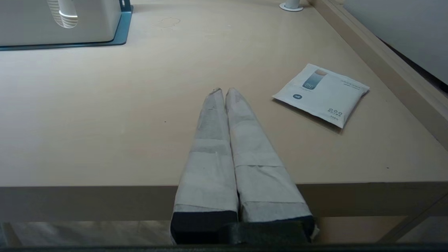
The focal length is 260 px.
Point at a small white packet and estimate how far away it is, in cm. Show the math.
Location: (321, 92)
Opposite edges: (292, 79), (354, 106)
Size in pixels = √((354 − 292)² + (106 − 79)²) = 68 px
Real size ≈ 9.5 cm
Depth = focal length × real size / size in pixels = 260 × 9.5 / 68 = 36.3 cm
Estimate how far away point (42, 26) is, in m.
0.45
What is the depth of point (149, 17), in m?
0.59
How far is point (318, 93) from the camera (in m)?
0.38
